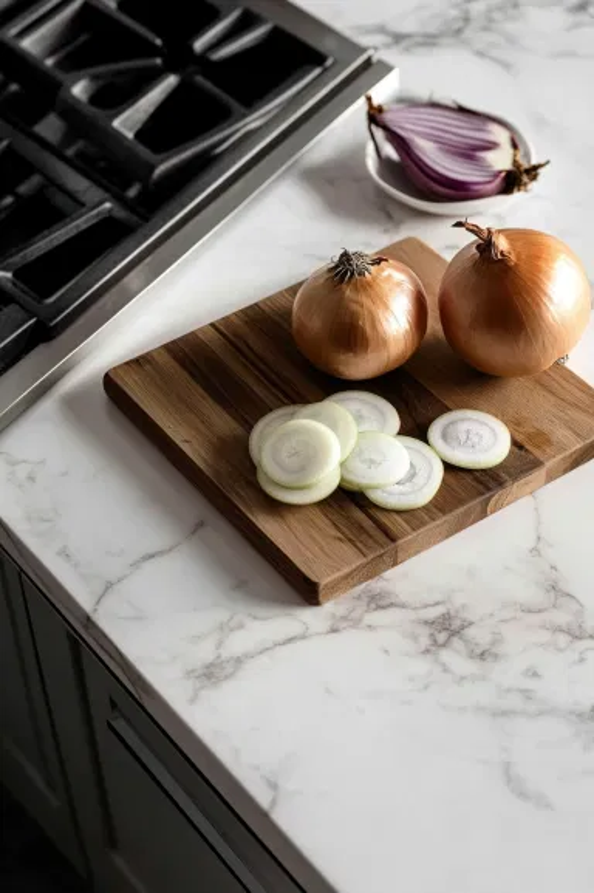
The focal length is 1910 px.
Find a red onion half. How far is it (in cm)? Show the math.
Pixel: (454, 150)
Opposite edges: (368, 118), (532, 180)
Size in pixels = √((532 − 368)² + (180 − 118)²) = 175 px
True size ≈ 10.8 cm
Distance = focal length × true size / size in pixels = 1910 × 10.8 / 175 = 117.9 cm
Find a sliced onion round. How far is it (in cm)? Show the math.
Pixel: (471, 438)
Opposite edges: (427, 432), (511, 444)
Size in pixels = √((511 − 427)² + (444 − 432)²) = 85 px
True size ≈ 4.6 cm
Distance = focal length × true size / size in pixels = 1910 × 4.6 / 85 = 103.4 cm
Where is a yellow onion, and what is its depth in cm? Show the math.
Pixel: (359, 316)
Opposite edges: (294, 338), (424, 293)
Size in pixels = √((424 − 294)² + (338 − 293)²) = 138 px
True size ≈ 7.5 cm
Distance = focal length × true size / size in pixels = 1910 × 7.5 / 138 = 103.8 cm
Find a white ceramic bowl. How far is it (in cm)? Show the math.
Pixel: (415, 197)
Opposite edges: (367, 169), (520, 194)
Size in pixels = √((520 − 367)² + (194 − 169)²) = 155 px
True size ≈ 9.8 cm
Distance = focal length × true size / size in pixels = 1910 × 9.8 / 155 = 120.8 cm
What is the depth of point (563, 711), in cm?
97.1
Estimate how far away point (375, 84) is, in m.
1.247
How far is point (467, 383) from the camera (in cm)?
108.0
